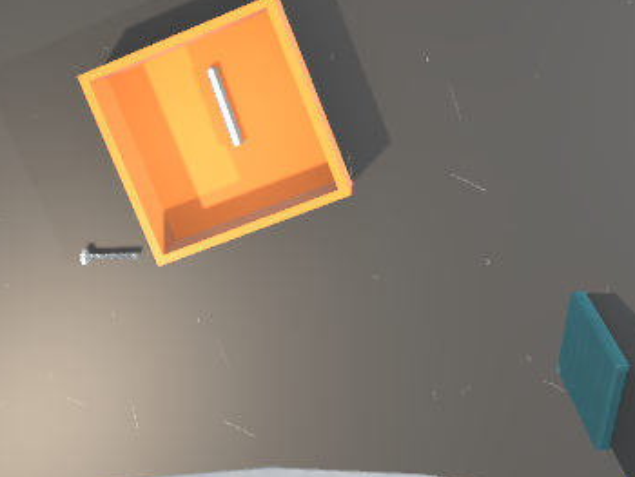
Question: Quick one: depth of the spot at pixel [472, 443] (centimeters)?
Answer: 41.2

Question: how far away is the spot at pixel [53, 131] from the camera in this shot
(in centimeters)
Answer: 38.6

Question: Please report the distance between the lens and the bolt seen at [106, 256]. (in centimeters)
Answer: 39.5

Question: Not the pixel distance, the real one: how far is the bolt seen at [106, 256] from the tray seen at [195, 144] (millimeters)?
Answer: 71

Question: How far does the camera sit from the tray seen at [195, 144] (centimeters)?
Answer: 38.1

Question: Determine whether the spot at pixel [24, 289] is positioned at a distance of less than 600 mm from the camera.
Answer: Yep

